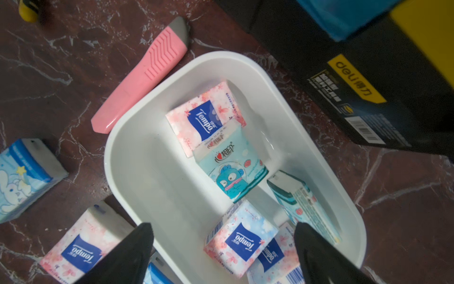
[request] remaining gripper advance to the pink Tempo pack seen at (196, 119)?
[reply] Ignoring sideways offset, the pink Tempo pack seen at (196, 119) is ahead of the fingertips along the gripper's axis by 99 millimeters.
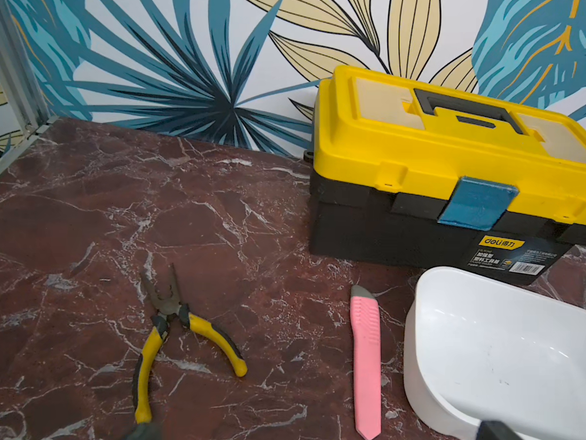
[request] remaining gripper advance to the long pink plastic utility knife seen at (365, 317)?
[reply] Ignoring sideways offset, the long pink plastic utility knife is ahead of the fingertips along the gripper's axis by 242 millimeters.
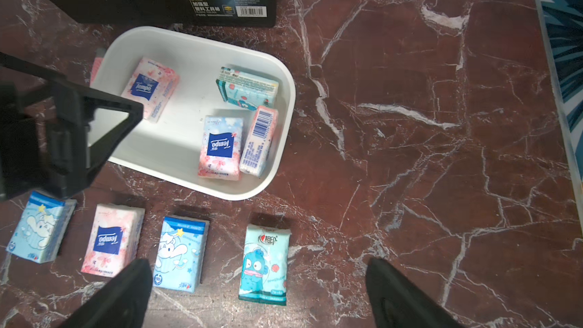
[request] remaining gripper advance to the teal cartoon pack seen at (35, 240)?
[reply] Ignoring sideways offset, the teal cartoon pack seen at (35, 240) is ahead of the fingertips along the gripper's axis by 138 millimeters.
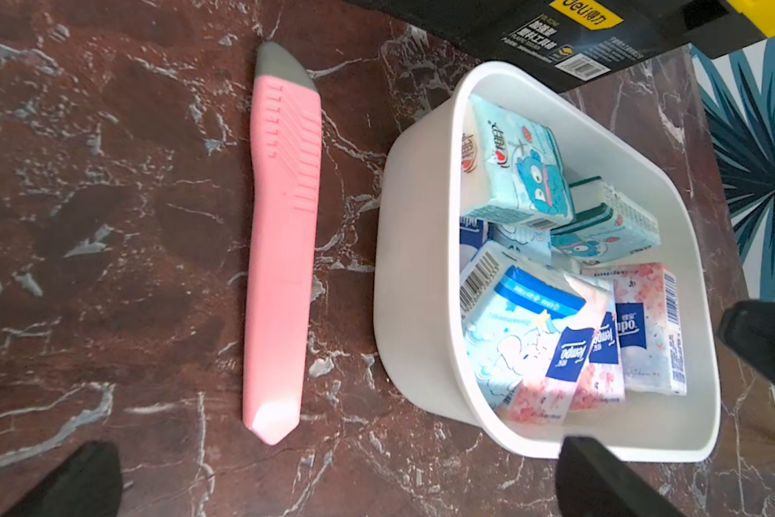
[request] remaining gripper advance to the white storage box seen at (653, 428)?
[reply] Ignoring sideways offset, the white storage box is ahead of the fingertips along the gripper's axis by 124 millimeters.
